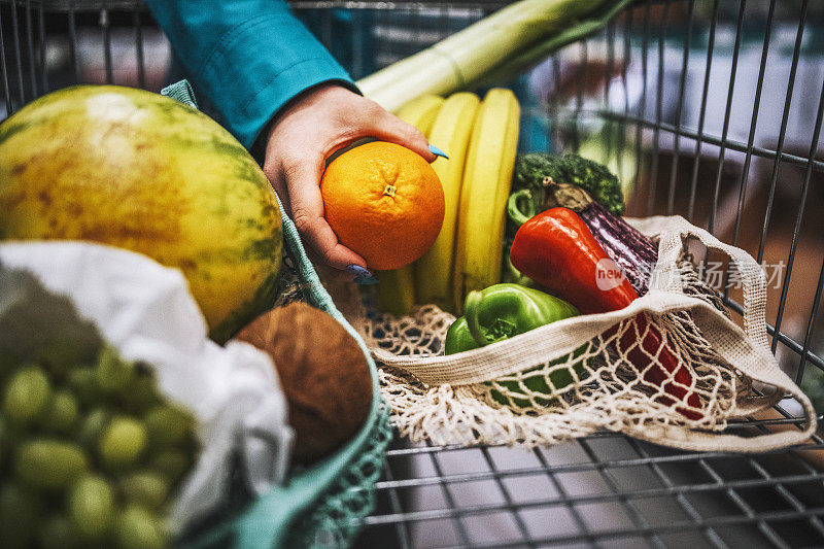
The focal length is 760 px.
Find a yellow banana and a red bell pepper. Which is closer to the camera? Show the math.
Yellow banana: at (485, 195), depth ≈ 54.7 cm
Red bell pepper: at (598, 292), depth ≈ 48.6 cm
Comparison: 48.6 < 54.7
Answer: red bell pepper
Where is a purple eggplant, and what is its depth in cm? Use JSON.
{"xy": [597, 222], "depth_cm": 55.3}
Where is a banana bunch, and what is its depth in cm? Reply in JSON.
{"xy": [462, 196], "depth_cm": 55.8}
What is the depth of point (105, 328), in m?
0.322
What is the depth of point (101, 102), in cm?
40.0
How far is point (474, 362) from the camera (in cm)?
42.8
